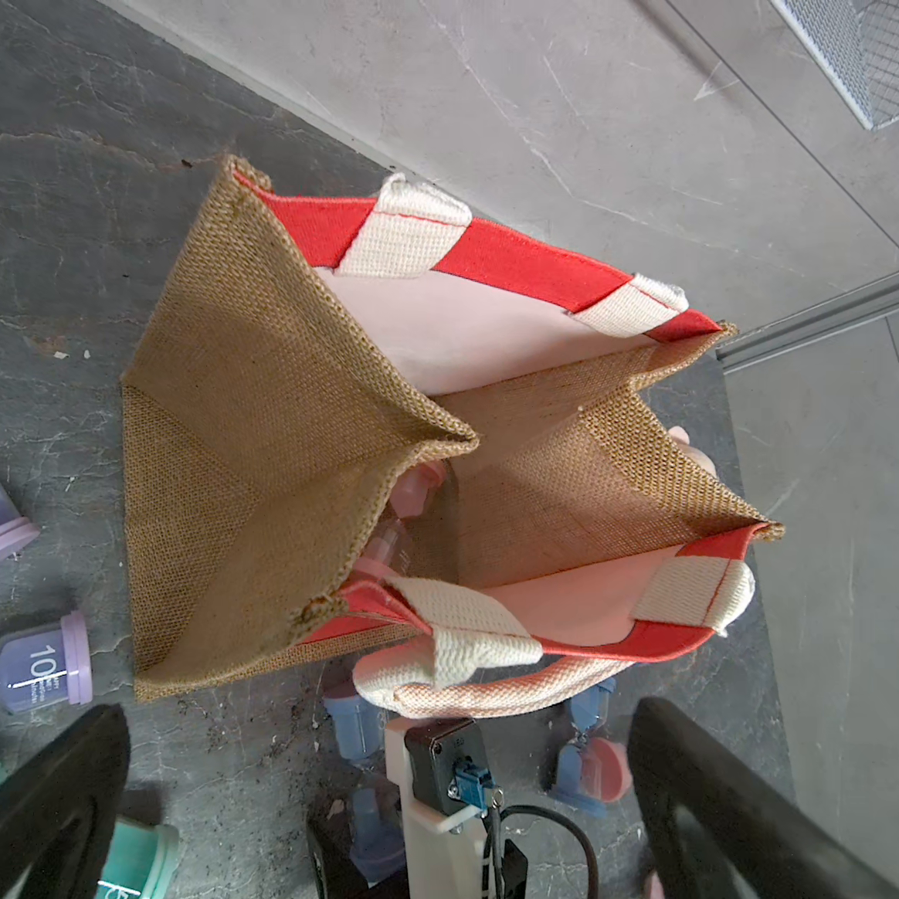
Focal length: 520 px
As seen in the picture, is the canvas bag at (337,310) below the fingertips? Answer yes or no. No
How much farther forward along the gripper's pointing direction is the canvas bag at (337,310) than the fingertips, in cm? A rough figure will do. 9
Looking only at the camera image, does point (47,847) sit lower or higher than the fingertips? Lower
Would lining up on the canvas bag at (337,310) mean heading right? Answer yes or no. No
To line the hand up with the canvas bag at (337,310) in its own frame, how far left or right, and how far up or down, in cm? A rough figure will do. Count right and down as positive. [-1, -5]
